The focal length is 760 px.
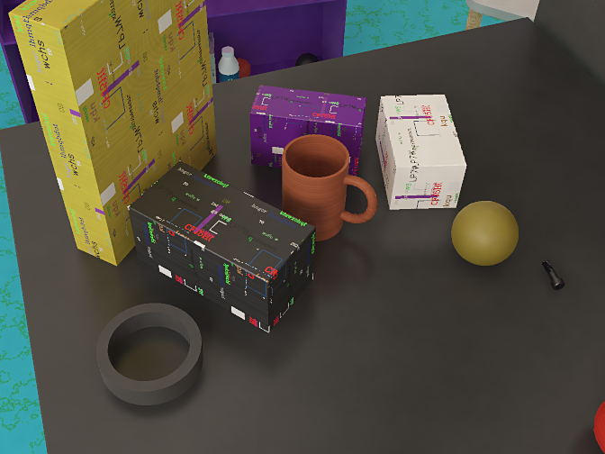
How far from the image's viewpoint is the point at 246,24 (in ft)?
6.589

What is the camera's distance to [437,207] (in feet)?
2.812

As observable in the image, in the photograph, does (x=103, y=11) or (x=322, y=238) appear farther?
(x=322, y=238)

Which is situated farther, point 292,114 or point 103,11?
point 292,114

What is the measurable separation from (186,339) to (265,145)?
0.850 ft

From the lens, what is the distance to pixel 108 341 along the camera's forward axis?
27.45 inches

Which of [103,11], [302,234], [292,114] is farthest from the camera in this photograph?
[292,114]

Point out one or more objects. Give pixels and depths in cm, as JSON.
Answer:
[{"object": "ball", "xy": [484, 233], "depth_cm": 75.6}, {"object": "box", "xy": [224, 244], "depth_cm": 70.7}]

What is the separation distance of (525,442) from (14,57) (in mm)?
1583

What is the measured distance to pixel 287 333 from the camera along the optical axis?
29.07 inches

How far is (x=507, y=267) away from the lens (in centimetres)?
80.3

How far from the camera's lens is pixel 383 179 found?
2.903 ft

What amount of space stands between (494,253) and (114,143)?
1.264 ft

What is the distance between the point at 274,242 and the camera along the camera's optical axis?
710 mm

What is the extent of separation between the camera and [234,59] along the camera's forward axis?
6.313 ft

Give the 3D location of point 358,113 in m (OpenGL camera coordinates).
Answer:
(0.062, 0.126, -0.846)

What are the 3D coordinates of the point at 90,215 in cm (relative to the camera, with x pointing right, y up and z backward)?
(-21.0, 1.1, -74.5)

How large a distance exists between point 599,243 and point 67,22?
584 millimetres
